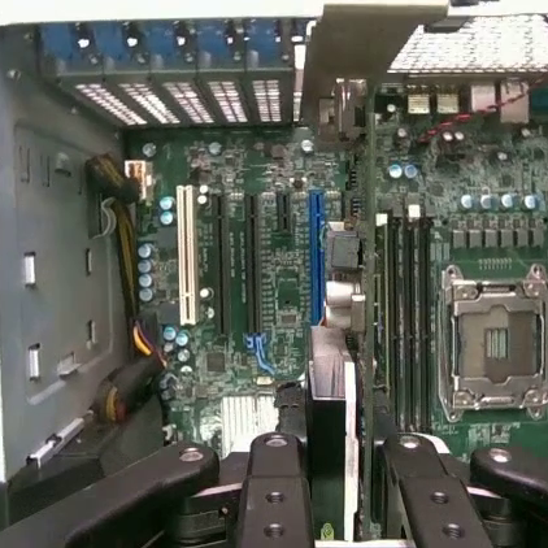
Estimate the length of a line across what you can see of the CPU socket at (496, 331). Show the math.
Physical span ≈ 8.3 cm
Endpoints: (496, 281), (496, 408)
Span in pixels = 408 - 281 = 127 px
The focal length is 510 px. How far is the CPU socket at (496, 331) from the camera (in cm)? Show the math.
Depth = focal length * physical span / span in pixels = 510 * 8.3 / 127 = 33.3 cm
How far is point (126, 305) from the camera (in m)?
0.32
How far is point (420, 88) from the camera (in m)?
0.31
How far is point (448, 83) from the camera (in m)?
0.31
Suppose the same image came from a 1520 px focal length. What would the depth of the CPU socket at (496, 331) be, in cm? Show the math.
Depth = focal length * physical span / span in pixels = 1520 * 8.3 / 127 = 99.3 cm
